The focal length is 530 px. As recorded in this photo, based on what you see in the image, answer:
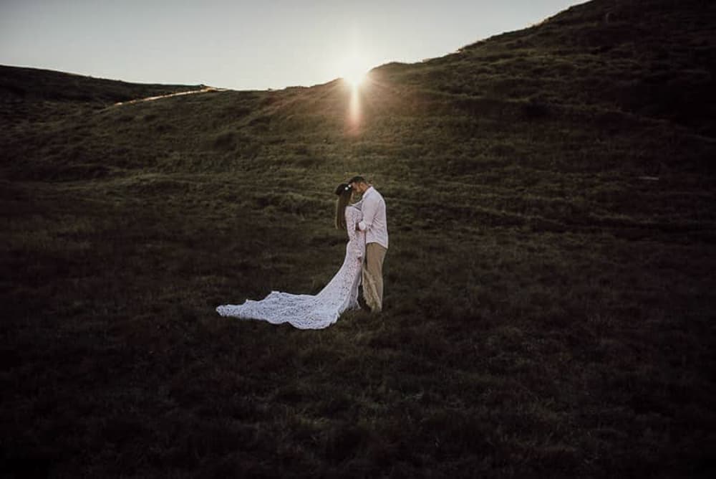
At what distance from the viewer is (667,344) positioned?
38.3 feet

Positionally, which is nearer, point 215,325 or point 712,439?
point 712,439

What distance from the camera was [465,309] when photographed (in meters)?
13.7

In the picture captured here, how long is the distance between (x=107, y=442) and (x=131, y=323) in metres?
5.00

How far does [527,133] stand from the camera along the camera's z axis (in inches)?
1495

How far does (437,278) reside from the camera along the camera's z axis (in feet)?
55.3

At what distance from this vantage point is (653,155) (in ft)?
108

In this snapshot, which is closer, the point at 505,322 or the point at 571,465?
the point at 571,465

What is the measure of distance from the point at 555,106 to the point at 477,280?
28110 mm

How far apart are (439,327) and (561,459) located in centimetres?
537

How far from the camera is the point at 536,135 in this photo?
123ft

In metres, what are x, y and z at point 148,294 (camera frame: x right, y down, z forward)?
(-5.55, 1.45, 14.09)

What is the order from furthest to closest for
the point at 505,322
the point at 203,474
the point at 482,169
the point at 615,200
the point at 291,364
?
the point at 482,169 > the point at 615,200 > the point at 505,322 > the point at 291,364 > the point at 203,474

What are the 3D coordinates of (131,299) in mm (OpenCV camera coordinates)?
(-5875, 1550, 13773)

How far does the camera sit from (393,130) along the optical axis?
42.1m

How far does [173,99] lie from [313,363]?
61477 mm

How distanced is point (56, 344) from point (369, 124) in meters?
36.2

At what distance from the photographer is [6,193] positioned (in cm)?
3169

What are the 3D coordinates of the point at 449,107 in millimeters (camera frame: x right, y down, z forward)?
(7399, -10649, 43062)

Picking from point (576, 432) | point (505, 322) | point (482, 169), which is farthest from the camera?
point (482, 169)

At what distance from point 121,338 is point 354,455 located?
625cm

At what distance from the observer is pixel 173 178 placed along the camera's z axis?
37.4m

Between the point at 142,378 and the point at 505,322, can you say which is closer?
the point at 142,378
